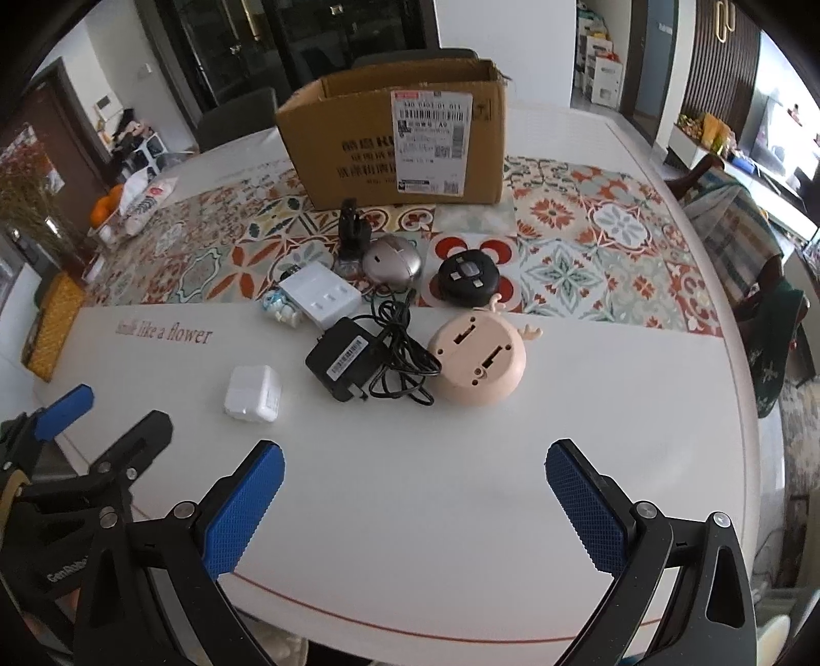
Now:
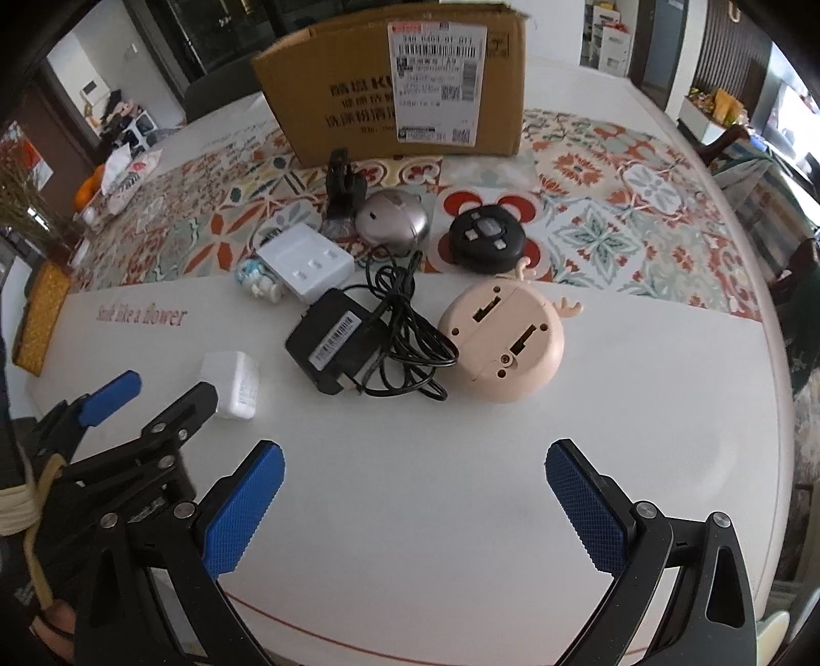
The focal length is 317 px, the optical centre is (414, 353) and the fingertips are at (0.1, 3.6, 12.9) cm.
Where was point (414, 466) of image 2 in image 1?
[407, 456]
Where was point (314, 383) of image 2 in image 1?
[330, 391]
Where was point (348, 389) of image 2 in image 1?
[357, 396]
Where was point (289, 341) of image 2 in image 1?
[308, 359]
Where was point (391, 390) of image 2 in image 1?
[391, 393]
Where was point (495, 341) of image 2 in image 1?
[470, 358]
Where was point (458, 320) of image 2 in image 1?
[442, 343]
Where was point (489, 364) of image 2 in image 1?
[465, 375]
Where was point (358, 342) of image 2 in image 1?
[365, 359]
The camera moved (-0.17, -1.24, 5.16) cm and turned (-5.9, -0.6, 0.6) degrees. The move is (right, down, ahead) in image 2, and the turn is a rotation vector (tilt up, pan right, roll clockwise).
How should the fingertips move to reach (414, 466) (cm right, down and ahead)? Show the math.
Same point in image 1: (407, 456)
Lens distortion: small
Corrected for the turn = (407, 456) rotated by (5.9, 0.6, -0.6) degrees = (411, 421)
Parallax in y = 421 - 466 = -45 px
Pixels from centre = 421 - 353 = 68 px
Depth = (focal length · move down - pixels from centre · move ahead) / parallax = (317 · (-1.24) - 68 · 5.16) / (-45) = (-393.08 - 350.88) / (-45) = -743.96 / (-45) = 16.5 cm
Right of the camera ≈ 0.0 cm
Down from the camera ≈ 6.2 cm
From the fingertips = (right, down, depth) - fingertips = (0.0, 6.2, 16.5) - (0.1, 3.6, 12.9) = (-0.1, 2.6, 3.6) cm
Between the fingers? no
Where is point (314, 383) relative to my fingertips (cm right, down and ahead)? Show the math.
Same point in image 1: (330, 391)
Lens distortion: small
Corrected for the turn = (330, 391) rotated by (5.9, 0.6, -0.6) degrees = (334, 359)
Parallax in y = 359 - 383 = -24 px
Pixels from centre = 359 - 353 = 6 px
Depth = (focal length · move down - pixels from centre · move ahead) / parallax = (317 · (-1.24) - 6 · 5.16) / (-24) = (-393.08 - 30.96) / (-24) = -424.04 / (-24) = 17.7 cm
Right of the camera ≈ -5.8 cm
Down from the camera ≈ 1.8 cm
From the fingertips = (right, down, depth) - fingertips = (-5.8, 1.8, 17.7) - (0.1, 3.6, 12.9) = (-5.9, -1.8, 4.8) cm
Between the fingers? no
